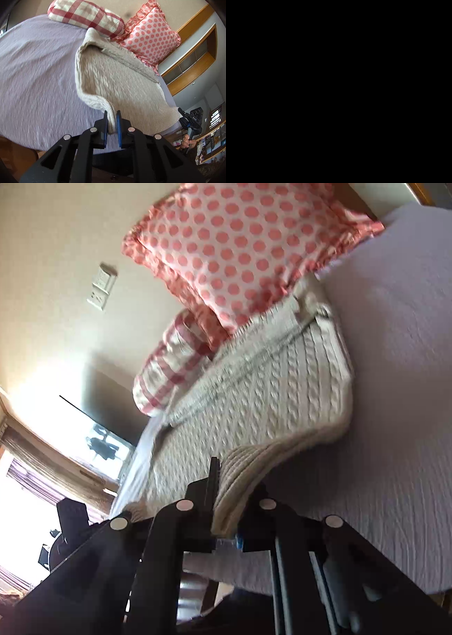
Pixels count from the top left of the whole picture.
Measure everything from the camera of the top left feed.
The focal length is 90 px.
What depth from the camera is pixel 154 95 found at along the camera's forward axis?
1.134ft

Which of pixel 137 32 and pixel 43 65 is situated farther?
pixel 137 32

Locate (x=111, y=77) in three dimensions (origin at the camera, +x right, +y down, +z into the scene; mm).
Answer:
(-4, -40, 222)

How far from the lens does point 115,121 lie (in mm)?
100

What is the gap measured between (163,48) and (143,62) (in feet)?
0.71

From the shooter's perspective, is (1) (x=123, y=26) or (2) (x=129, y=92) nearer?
(2) (x=129, y=92)

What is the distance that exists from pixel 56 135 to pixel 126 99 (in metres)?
0.17

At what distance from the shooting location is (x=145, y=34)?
1.403 ft

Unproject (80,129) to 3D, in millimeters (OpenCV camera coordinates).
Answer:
(-47, 53, 112)

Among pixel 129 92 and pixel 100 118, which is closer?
pixel 100 118

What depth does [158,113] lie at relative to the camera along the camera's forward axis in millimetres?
279

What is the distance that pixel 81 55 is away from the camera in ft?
0.61

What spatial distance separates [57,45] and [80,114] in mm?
188

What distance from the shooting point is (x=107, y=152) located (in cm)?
11.3

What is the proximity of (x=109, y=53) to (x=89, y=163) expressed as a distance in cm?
30.6

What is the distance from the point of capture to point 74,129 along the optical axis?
10.7 cm

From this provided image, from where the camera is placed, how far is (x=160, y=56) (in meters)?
0.61
